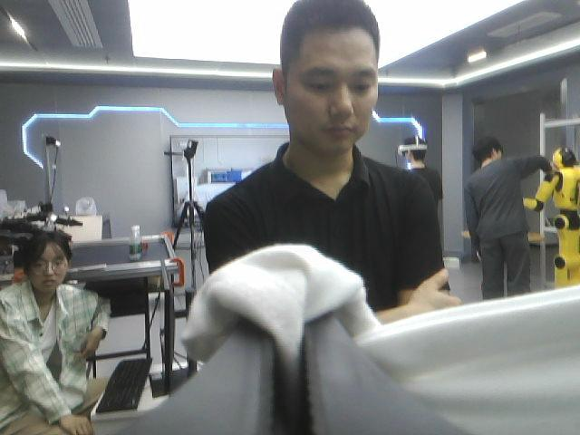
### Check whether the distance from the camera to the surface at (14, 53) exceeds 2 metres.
yes

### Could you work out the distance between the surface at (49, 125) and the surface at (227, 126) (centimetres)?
173.5 centimetres

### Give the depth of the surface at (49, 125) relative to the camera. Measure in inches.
173.7 inches

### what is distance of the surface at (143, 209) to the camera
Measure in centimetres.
455.2 centimetres

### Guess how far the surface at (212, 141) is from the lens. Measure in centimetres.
484.1 centimetres

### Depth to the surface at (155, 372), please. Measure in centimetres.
239.5 centimetres

